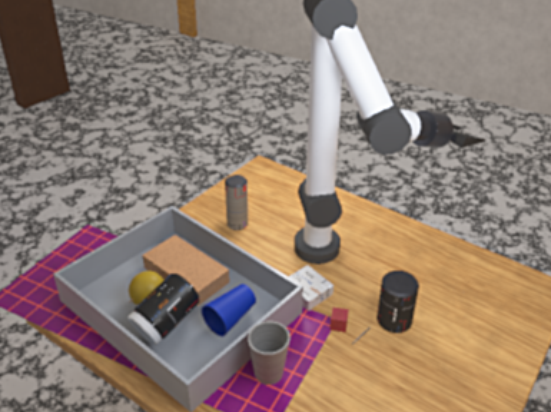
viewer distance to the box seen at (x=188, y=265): 51.1in.
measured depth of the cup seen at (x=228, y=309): 45.9in.
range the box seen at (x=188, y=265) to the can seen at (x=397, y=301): 17.8in.
